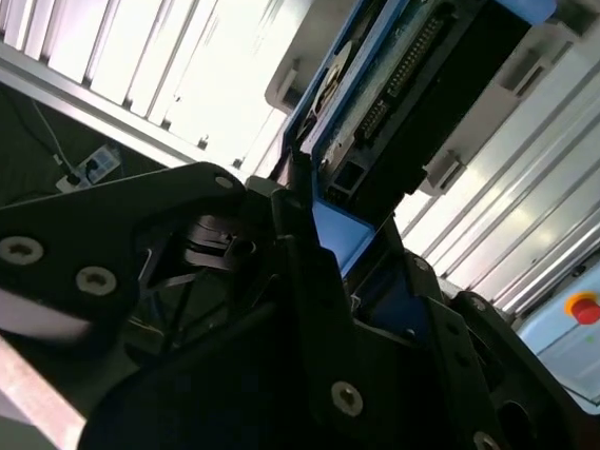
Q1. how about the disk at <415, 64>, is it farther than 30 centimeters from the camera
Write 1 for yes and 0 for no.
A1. 0

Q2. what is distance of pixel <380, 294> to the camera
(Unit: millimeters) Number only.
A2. 126

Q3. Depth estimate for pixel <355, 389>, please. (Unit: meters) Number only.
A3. 0.066

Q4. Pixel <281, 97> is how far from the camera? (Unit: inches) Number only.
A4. 14.0

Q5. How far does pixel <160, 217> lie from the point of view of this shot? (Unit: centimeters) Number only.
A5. 8.8

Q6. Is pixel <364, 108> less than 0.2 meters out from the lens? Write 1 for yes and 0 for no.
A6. 1

